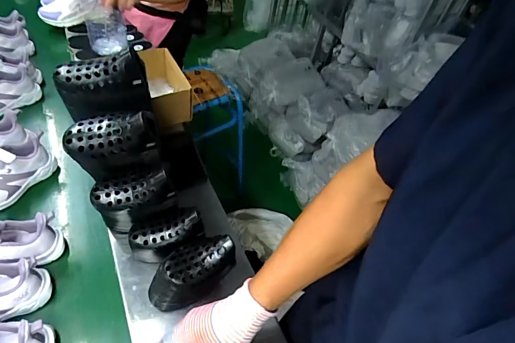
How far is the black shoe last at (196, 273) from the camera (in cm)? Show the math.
Opposite edges: (148, 297), (235, 248)
Actual size ≈ 16.4 cm
Size in the image = √((235 - 148)² + (297 - 248)²) = 100 px
Focal length ≈ 340 px
Depth = focal length × actual size / size in the image = 340 × 16.4 / 100 = 55.8 cm
